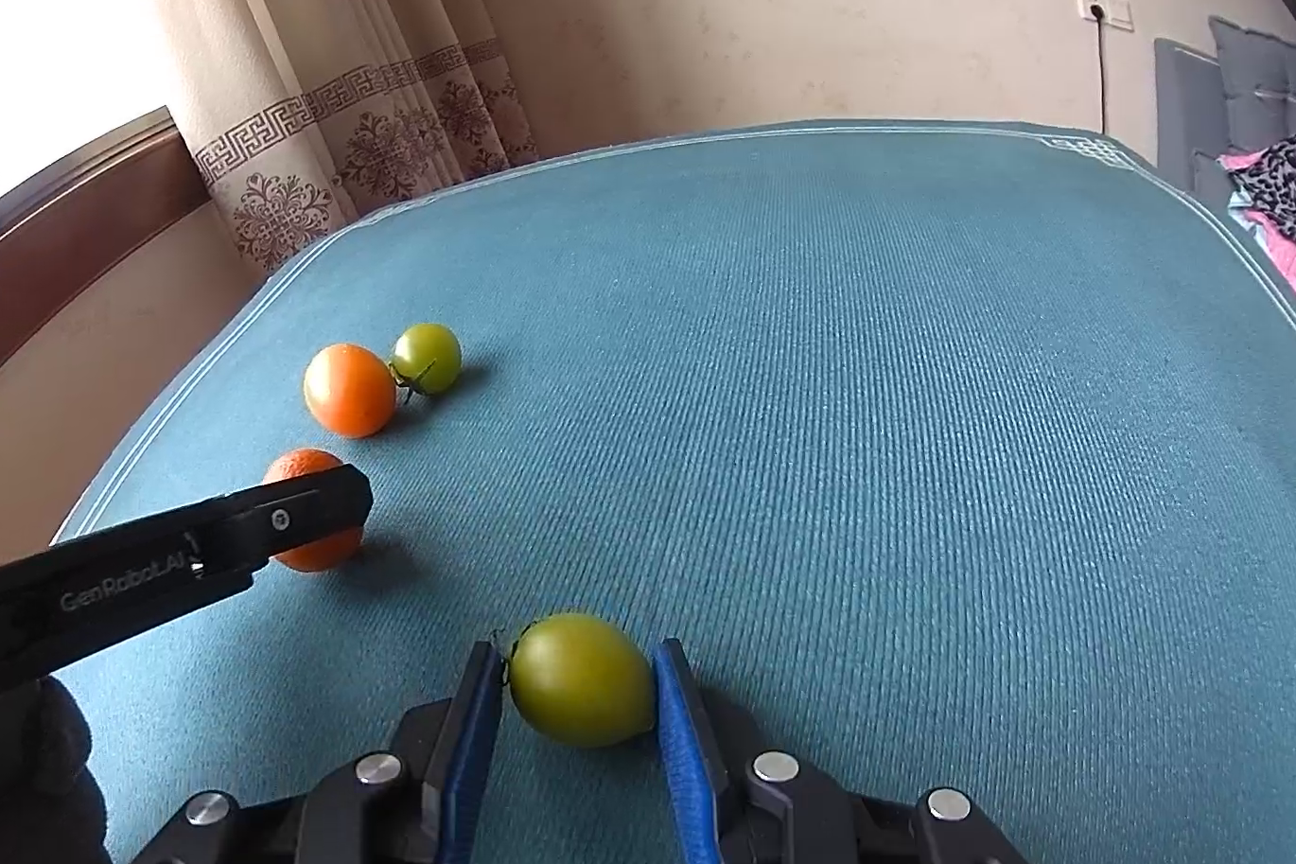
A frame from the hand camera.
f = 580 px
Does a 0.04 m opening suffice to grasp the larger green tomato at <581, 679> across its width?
yes
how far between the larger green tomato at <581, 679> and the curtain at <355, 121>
0.830 m
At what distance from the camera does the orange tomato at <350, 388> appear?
0.212 m
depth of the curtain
0.631 m
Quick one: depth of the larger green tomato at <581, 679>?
0.106 m
